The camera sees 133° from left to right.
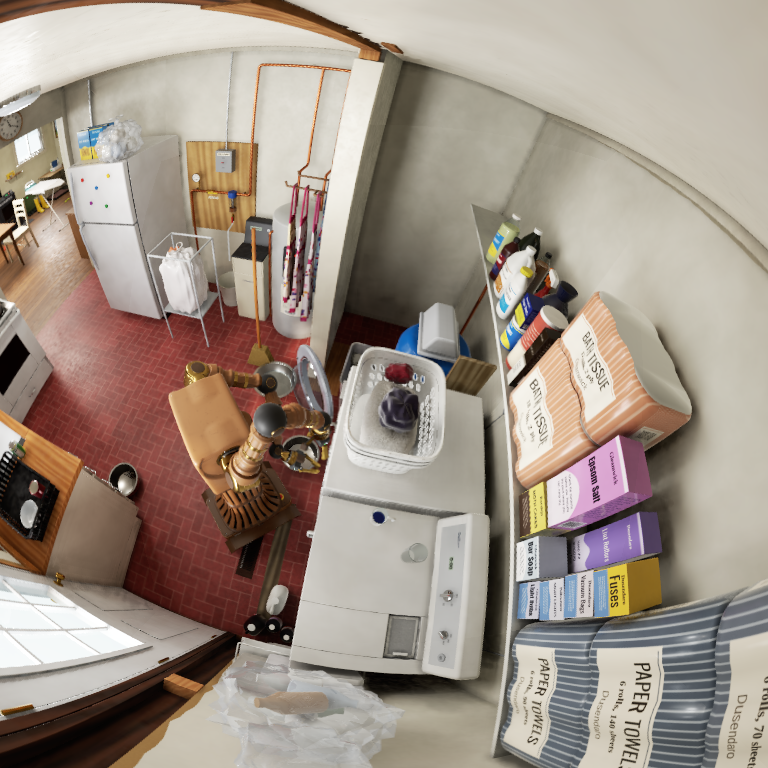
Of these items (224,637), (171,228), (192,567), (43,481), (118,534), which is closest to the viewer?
(43,481)

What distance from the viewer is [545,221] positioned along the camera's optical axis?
61.50 inches

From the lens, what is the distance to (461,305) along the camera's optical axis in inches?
116.27

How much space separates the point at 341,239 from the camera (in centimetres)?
173.7

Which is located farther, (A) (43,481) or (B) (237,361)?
(B) (237,361)

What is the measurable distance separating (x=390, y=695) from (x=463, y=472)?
111.9 cm

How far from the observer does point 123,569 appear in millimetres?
1485

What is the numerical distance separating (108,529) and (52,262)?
4472 mm

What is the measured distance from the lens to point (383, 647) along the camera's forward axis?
1027 mm

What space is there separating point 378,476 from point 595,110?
1.534m

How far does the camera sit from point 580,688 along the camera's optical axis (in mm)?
358

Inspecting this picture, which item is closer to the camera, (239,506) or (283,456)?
(283,456)

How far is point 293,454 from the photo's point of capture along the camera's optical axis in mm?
1401

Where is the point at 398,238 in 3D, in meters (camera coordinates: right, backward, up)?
(0.124, -2.636, 1.246)

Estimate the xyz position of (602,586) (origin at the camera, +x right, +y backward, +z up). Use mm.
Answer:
(422, -453, -391)

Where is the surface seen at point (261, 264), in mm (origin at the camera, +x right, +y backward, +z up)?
(-1029, -2516, 1004)

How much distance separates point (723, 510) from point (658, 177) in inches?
41.91

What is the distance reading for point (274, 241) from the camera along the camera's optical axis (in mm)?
2271

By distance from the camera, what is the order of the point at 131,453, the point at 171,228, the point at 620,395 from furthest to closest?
the point at 171,228 → the point at 131,453 → the point at 620,395

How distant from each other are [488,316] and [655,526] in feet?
6.162

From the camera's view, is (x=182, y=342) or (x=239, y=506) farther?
(x=182, y=342)

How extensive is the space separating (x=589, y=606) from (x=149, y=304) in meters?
3.558

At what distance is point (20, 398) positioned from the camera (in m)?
1.654
